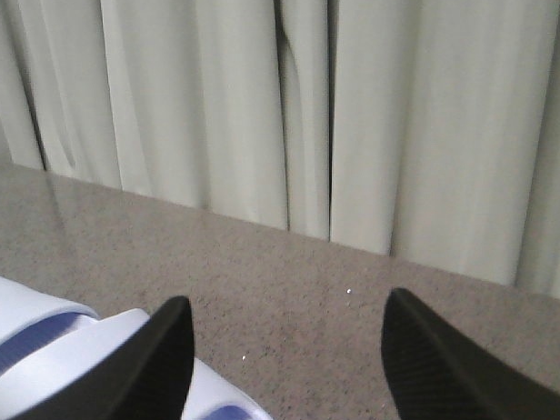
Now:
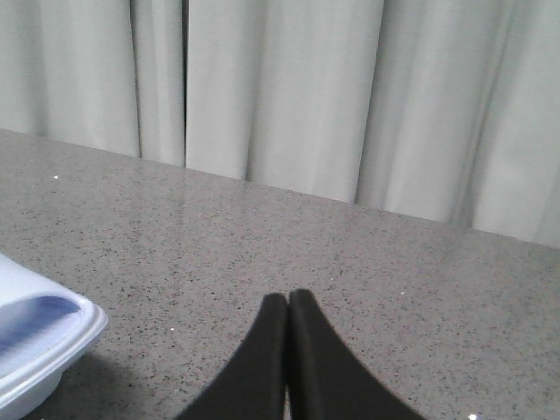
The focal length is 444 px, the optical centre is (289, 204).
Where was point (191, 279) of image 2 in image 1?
[345, 390]
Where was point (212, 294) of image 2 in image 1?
[367, 411]
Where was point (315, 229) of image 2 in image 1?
[472, 324]
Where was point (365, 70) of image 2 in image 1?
[527, 149]
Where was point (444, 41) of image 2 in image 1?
out of view
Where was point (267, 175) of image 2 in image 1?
[413, 250]
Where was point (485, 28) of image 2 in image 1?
out of view
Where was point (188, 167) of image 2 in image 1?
[333, 241]
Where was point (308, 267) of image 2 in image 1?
hidden
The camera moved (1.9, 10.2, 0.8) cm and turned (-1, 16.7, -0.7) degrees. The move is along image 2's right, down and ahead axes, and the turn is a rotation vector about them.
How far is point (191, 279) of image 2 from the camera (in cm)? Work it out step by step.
Same point in image 1: (345, 390)
Lens distortion: small
Without the rotation = (345, 390) rotated by (1, -16.7, 0.7) degrees = (212, 382)
Shift in y = 382 − 279 = 103 px
Pixels from centre = 382 − 204 = 178 px
Depth = (focal length × move down − pixels from centre × move ahead) / shift = (444 × 10.2 − 178 × 0.8) / 103 = (4528.8 − 142.4) / 103 = 4386.4 / 103 = 42.6 cm
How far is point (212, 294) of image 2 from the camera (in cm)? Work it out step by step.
Same point in image 1: (367, 411)
Lens distortion: small
Without the rotation = (367, 411) rotated by (1, -16.7, 0.7) degrees = (234, 400)
Shift in y = 400 − 294 = 106 px
Pixels from centre = 400 − 204 = 196 px
Depth = (focal length × move down − pixels from centre × move ahead) / shift = (444 × 10.2 − 196 × 0.8) / 106 = (4528.8 − 156.8) / 106 = 4372 / 106 = 41.2 cm
